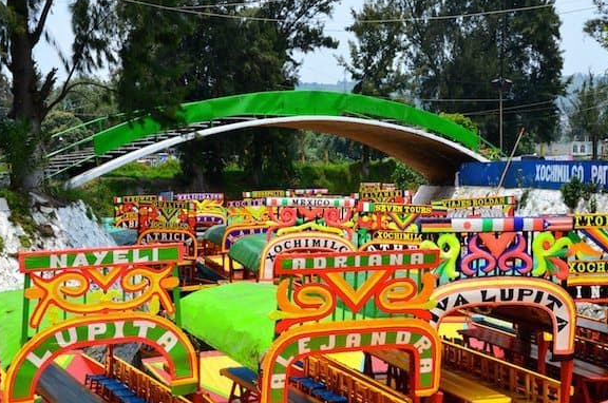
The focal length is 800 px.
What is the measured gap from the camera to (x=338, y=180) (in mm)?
54738

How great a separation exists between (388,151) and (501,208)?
79.4 feet

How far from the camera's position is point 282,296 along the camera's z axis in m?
6.47

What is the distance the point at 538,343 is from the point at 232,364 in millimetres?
5091

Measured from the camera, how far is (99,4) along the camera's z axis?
18726 mm

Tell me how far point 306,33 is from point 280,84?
6.74 metres

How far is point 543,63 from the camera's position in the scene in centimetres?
6346

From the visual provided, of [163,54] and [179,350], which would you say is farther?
[163,54]

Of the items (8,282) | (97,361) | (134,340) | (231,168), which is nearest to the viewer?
(134,340)

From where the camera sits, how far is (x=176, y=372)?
22.4ft

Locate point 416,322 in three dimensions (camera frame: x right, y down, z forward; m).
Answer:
(0.98, 1.05, 7.00)

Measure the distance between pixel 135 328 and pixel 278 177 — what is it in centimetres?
4349

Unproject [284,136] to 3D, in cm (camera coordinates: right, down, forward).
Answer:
(-118, -394, 4874)

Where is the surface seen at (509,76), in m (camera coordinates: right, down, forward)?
(15.86, -9.66, 61.98)

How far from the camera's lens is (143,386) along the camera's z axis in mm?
8997

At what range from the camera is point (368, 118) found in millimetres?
37197

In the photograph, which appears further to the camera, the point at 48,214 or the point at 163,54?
the point at 163,54

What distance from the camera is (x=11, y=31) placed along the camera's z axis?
56.1 feet

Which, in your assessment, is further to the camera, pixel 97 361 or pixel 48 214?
pixel 48 214

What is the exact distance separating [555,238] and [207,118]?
1030 inches

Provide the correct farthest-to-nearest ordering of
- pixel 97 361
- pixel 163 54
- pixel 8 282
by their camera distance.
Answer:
1. pixel 163 54
2. pixel 8 282
3. pixel 97 361

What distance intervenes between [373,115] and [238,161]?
45.3ft

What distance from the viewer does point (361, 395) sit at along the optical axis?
8.28 metres
